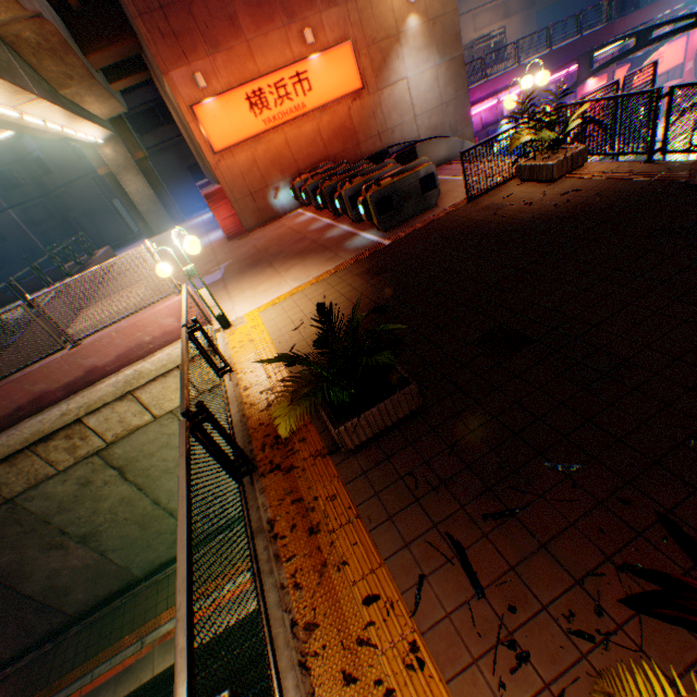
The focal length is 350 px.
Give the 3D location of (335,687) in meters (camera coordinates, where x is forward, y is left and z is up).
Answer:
(2.41, 0.09, -2.35)

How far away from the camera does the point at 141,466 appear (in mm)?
9055

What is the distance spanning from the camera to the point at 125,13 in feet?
43.1

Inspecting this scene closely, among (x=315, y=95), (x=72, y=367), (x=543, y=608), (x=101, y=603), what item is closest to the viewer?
(x=543, y=608)

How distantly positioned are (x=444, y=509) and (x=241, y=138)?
15.0m

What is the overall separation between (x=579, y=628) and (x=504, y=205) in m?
7.91

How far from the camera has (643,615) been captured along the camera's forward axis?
218cm

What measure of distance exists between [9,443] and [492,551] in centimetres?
959

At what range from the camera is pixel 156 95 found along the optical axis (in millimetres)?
30594

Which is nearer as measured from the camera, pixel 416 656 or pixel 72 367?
pixel 416 656

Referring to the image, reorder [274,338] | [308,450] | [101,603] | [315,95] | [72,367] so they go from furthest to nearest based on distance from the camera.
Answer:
[315,95]
[101,603]
[72,367]
[274,338]
[308,450]

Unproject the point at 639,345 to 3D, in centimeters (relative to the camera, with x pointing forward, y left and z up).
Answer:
(374, -313, 3)

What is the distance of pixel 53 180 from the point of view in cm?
3117

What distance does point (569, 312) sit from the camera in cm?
452

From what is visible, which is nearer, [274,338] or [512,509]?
[512,509]

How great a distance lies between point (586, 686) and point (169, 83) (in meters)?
17.0

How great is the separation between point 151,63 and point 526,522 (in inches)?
783

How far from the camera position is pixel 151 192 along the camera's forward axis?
79.4 ft

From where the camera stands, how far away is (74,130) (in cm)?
1605

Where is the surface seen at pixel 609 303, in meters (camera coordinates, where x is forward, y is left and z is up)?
(4.39, -3.29, 0.57)

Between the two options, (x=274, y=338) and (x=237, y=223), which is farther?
(x=237, y=223)

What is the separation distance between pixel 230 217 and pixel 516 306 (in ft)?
43.8

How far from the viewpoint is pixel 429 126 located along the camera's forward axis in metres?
16.3
